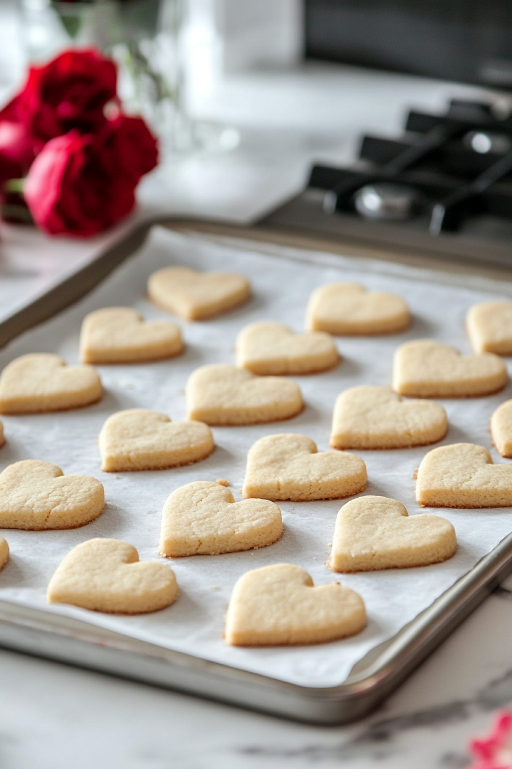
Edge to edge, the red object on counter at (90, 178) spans 100 millimeters.
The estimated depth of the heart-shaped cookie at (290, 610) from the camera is 718 millimeters.
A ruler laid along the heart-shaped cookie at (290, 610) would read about 65 millimeters.
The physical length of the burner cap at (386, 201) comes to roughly 47 millimeters.
